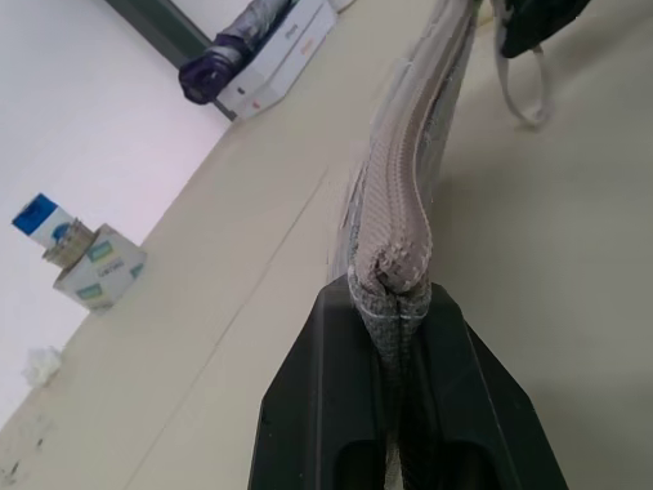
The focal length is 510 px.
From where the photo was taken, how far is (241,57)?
0.61m

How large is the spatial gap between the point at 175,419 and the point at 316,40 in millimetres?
503

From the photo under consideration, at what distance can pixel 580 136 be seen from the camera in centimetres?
18.8

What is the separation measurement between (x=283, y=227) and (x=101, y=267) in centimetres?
27.9

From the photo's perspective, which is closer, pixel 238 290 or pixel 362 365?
pixel 362 365

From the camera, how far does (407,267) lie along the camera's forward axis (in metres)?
0.07

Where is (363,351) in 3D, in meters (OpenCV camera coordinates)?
(0.005, 0.014, 0.068)

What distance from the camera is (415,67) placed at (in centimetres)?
11.8

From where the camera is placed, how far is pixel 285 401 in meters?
0.07

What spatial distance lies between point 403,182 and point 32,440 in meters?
0.51

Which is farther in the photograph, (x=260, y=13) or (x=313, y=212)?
(x=260, y=13)

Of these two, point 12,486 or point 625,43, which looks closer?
point 625,43

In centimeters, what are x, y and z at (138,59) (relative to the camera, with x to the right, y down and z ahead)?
(-35.1, -34.5, 94.6)

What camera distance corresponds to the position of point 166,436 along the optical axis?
28.8 cm

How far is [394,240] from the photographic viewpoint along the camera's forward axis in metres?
0.07

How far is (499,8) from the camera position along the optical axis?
0.639ft

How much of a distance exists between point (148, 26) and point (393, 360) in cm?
99.4

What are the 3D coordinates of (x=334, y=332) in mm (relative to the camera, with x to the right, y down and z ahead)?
(1, 12, 70)

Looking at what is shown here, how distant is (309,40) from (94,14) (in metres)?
0.50

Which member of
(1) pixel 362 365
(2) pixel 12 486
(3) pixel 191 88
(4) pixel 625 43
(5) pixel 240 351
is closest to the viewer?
(1) pixel 362 365

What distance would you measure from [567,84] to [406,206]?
17.3 centimetres

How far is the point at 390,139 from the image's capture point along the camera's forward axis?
0.310 feet

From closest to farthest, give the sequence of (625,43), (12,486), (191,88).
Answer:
(625,43) < (12,486) < (191,88)
